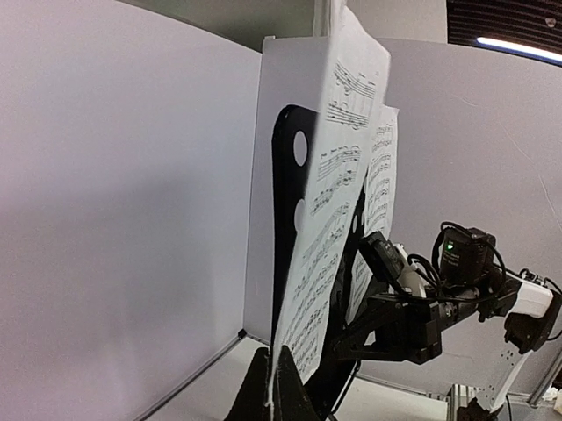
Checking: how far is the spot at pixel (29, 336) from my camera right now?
Maybe 35.1 centimetres.

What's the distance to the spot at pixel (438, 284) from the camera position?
Maybe 29.7 centimetres.

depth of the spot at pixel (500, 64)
About 51.4 centimetres from the camera.

